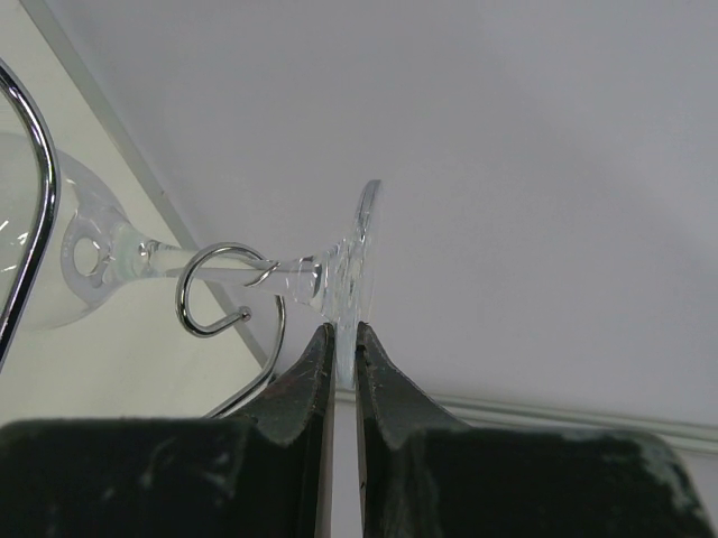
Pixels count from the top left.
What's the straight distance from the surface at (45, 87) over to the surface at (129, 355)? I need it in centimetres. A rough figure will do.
29cm.
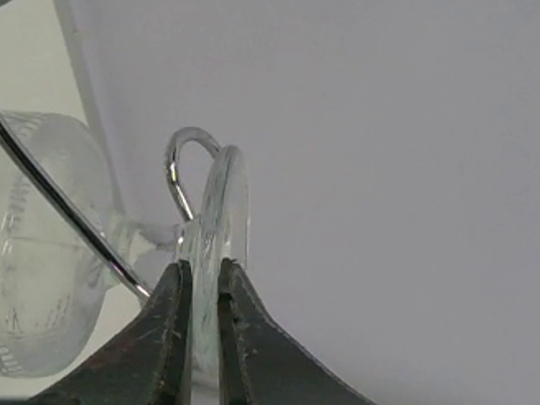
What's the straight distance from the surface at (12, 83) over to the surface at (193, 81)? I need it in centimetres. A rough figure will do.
16cm.
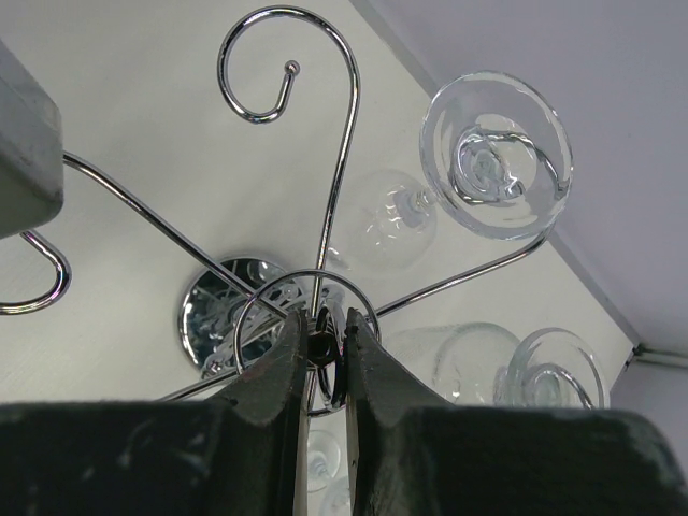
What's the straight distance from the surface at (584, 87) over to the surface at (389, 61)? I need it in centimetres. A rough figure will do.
24cm.
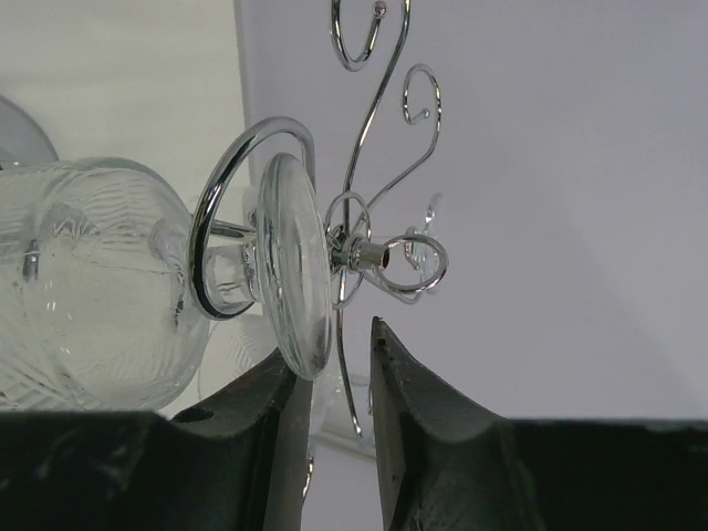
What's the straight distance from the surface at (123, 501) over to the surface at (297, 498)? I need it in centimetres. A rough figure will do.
8cm.
